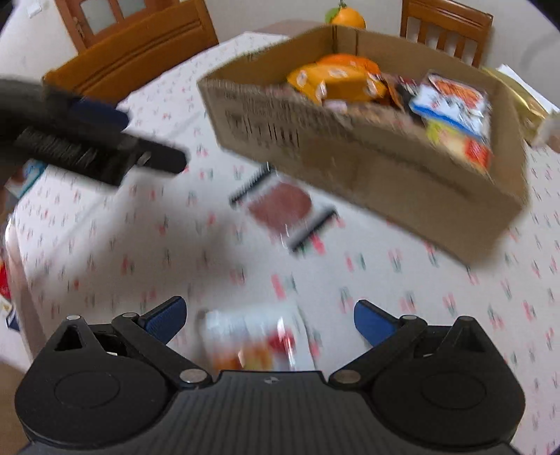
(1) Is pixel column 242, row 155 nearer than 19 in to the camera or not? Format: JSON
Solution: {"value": true}
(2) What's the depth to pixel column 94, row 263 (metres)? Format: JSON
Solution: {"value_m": 0.199}
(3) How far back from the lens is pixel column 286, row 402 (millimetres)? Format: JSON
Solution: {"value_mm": 48}
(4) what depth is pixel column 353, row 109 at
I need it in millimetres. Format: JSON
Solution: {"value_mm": 196}
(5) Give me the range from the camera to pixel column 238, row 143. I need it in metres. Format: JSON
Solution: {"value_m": 0.219}
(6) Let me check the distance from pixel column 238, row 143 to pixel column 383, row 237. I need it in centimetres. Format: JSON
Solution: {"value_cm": 14.5}
